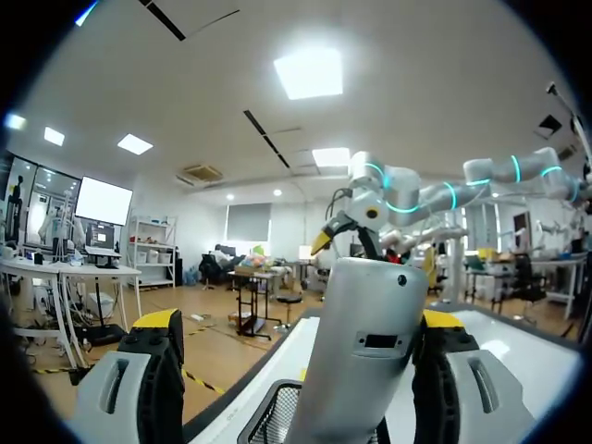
(1) Out of the spot at pixel (254, 200) and the spot at pixel (460, 171), which is closer in?
Solution: spot at pixel (460, 171)
(2) The spot at pixel (320, 205) vs the spot at pixel (335, 110), which is nearer the lens?
Solution: spot at pixel (335, 110)
(3) Distance of the spot at pixel (219, 270) from the lens (centimeters)? Just the number.
Solution: 469
(4) Out of the spot at pixel (224, 300) and the spot at pixel (213, 227), which is closer in?
Solution: spot at pixel (224, 300)
(5) How far does the spot at pixel (213, 227) sit from the spot at pixel (335, 110) (centimeters)? Just the number.
Solution: 479
